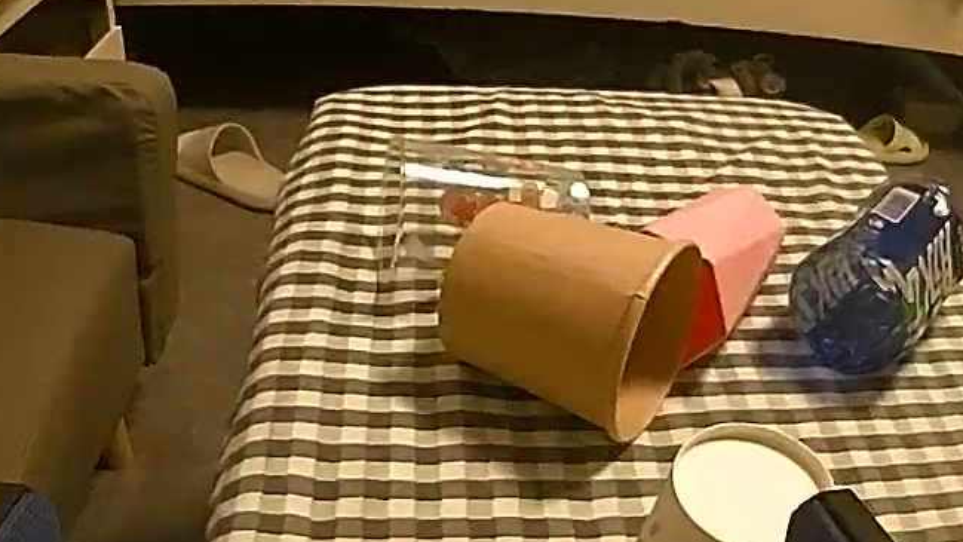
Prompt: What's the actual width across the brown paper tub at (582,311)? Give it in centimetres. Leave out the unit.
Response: 7.2

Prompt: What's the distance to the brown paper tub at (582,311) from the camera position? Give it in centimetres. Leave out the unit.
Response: 34.0

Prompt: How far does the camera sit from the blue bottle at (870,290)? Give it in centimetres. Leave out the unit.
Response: 37.8

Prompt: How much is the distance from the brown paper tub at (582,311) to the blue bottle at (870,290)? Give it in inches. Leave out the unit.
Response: 5.8

